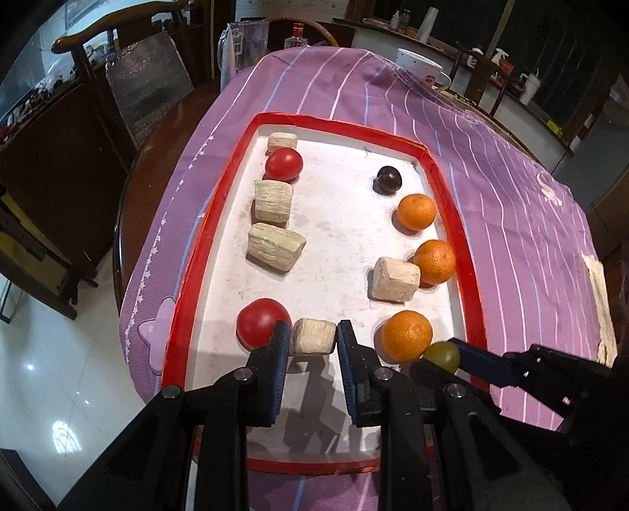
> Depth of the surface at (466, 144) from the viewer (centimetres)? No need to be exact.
33 centimetres
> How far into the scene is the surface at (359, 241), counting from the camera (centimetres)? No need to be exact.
19 centimetres
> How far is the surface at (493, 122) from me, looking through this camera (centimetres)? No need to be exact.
63 centimetres
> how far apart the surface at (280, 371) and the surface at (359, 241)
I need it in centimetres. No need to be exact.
13 centimetres
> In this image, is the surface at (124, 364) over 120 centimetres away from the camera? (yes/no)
no
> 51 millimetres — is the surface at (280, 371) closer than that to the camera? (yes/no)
no
